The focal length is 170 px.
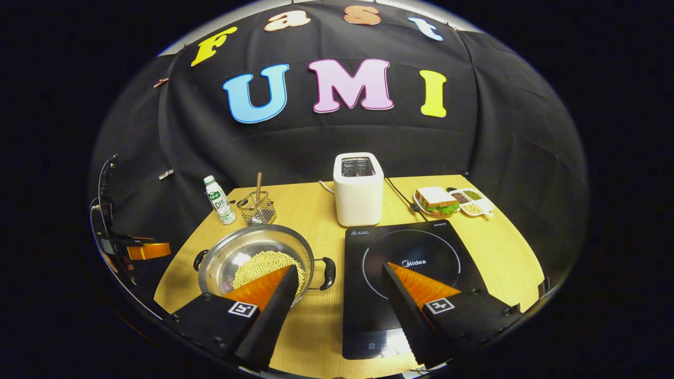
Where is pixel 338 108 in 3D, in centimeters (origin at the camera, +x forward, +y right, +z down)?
(67.0, 0.2, -43.7)

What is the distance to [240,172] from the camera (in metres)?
0.788

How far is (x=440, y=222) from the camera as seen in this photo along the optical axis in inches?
15.00

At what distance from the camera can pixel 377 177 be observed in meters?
0.410

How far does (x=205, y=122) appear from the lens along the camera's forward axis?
59.6cm

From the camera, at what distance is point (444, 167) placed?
853 mm

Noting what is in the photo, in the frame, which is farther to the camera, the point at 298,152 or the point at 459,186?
the point at 298,152

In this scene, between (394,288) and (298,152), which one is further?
(298,152)

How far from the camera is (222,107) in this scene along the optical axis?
23.16 inches

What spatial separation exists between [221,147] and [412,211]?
0.926 m

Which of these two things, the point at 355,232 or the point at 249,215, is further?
the point at 249,215

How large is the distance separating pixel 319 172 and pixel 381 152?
0.328 meters

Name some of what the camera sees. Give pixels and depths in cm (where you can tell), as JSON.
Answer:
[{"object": "black induction cooktop", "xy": [416, 247], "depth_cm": 32.5}, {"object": "steel pot", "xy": [238, 246], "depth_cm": 36.3}, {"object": "white drink bottle", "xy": [219, 200], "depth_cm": 48.5}, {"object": "sandwich plate", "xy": [436, 200], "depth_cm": 46.6}, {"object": "white toaster", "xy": [358, 189], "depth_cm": 41.1}, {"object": "wire caddy", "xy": [256, 208]}]

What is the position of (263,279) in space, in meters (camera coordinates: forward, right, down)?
(0.112, -0.061, 0.078)

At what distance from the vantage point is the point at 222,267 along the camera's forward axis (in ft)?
1.017

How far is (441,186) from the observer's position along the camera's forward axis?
2.051ft

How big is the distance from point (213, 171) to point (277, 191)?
45.1 centimetres

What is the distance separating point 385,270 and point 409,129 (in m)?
0.804
